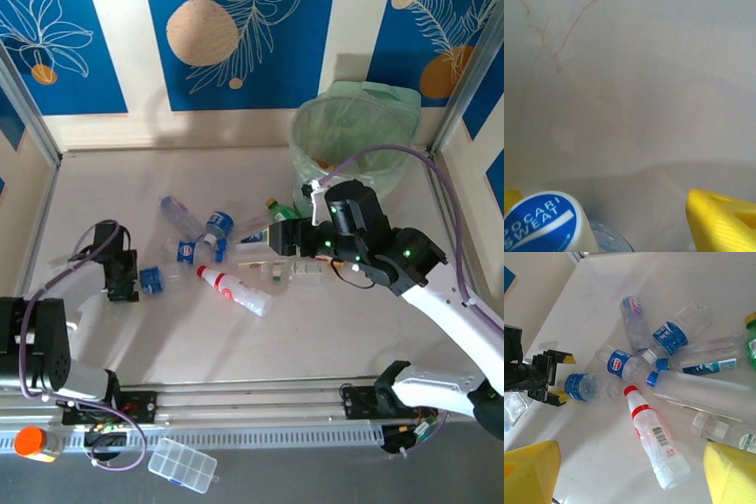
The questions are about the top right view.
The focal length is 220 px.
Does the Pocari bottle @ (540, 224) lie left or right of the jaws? left
